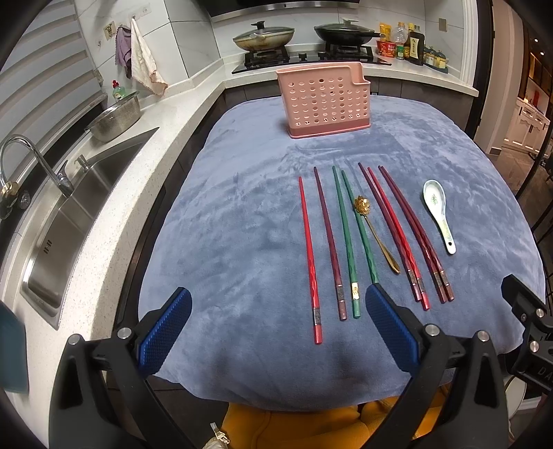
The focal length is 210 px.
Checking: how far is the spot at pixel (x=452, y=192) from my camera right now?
The depth is 10.3 inches.

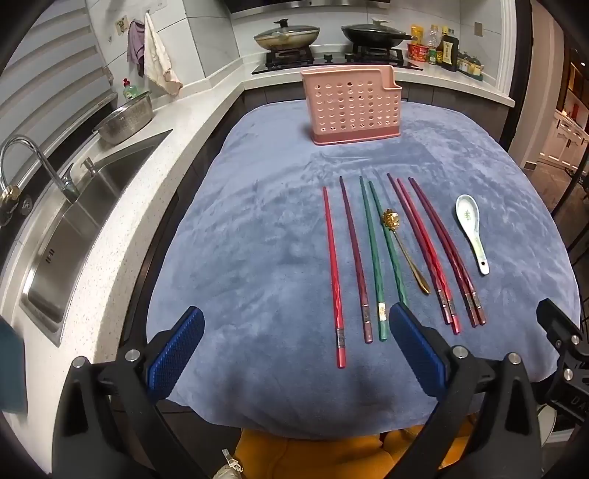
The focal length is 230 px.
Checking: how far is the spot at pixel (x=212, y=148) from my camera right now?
The depth is 20.9 inches.

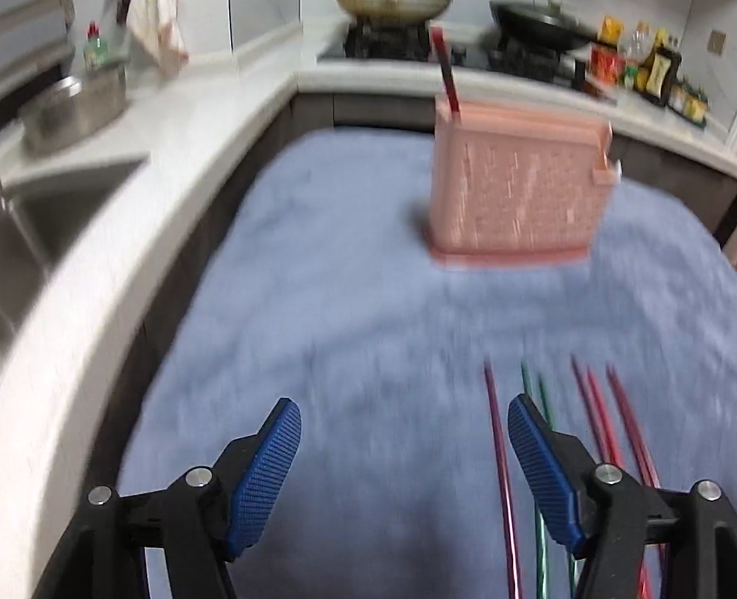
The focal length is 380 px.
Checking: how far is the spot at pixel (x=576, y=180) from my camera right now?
The depth is 11.3 inches.

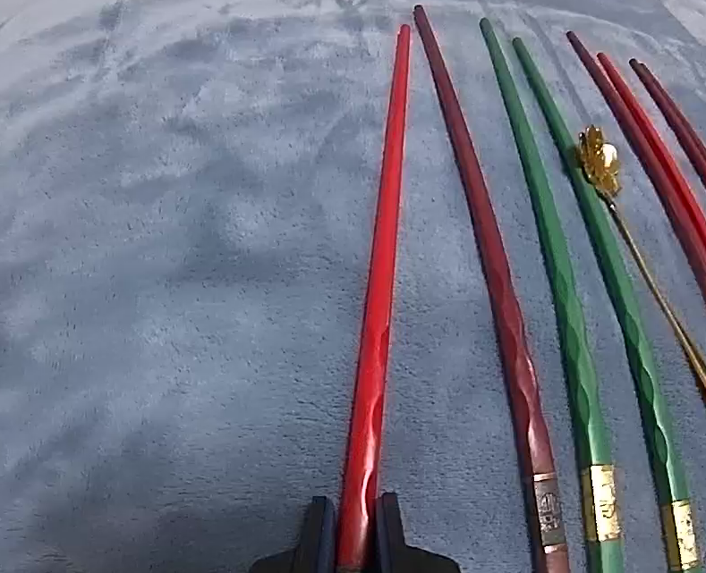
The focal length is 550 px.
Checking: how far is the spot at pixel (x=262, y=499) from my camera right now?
The depth is 4.6 inches.

